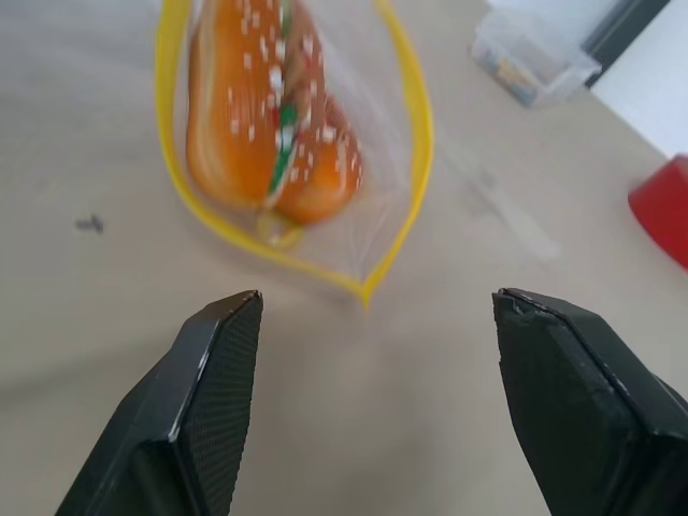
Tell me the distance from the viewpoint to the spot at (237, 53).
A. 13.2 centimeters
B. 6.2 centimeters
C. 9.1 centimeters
A
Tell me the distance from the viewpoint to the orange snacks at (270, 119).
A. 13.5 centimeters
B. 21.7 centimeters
A
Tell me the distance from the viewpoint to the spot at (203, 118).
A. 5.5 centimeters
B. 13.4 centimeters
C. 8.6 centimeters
B
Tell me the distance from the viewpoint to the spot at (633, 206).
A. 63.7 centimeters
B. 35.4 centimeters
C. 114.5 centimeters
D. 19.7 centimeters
B
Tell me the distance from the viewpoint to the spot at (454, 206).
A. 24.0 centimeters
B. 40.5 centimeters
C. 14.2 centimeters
A
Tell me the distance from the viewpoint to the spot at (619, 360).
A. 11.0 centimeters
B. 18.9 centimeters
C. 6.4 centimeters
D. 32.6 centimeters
C
